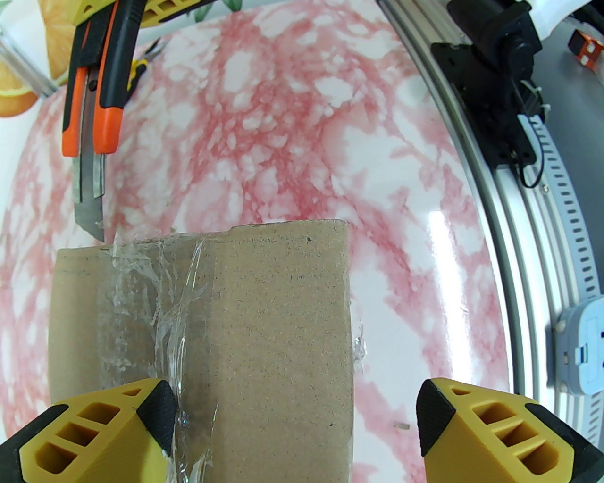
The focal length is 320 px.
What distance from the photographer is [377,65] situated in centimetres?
32.9

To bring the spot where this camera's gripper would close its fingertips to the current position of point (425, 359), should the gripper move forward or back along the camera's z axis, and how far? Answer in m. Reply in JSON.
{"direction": "forward", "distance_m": 0.137}

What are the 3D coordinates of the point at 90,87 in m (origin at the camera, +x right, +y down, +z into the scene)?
(-0.089, -0.068, 0.103)

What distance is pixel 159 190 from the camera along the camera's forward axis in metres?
0.317

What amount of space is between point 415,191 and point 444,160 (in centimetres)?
5.0

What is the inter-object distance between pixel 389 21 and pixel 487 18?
232mm

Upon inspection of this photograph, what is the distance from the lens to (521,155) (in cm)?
25.7

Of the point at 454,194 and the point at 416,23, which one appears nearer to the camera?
the point at 454,194

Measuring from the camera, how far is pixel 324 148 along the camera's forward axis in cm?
30.1

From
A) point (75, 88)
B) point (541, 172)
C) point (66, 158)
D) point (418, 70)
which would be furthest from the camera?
point (66, 158)

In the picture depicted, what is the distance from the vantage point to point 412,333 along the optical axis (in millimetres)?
237

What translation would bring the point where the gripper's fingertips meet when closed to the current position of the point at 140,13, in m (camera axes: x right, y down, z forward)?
(-0.064, -0.149, 0.007)

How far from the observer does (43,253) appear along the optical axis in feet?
1.074

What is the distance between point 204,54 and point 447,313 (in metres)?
0.445

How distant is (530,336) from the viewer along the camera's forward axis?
0.218 m

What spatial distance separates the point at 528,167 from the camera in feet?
0.852

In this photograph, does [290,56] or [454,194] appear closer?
[454,194]

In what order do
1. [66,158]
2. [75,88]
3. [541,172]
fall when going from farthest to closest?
[66,158], [541,172], [75,88]

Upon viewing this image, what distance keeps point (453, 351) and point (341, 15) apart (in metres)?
0.458

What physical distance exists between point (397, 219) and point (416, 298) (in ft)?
0.231

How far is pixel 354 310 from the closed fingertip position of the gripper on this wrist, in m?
0.168

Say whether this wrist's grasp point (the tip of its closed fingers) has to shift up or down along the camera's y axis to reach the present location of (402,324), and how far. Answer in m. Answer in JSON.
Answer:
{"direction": "down", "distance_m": 0.020}

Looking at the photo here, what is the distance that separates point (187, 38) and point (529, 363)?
0.622 meters

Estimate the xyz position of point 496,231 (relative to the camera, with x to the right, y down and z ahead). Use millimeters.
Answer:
(189, -11, 252)

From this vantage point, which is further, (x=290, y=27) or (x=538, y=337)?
(x=290, y=27)

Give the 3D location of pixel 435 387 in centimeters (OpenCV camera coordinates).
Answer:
(4.2, 4.3, 8.1)

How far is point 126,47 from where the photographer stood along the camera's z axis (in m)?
0.099
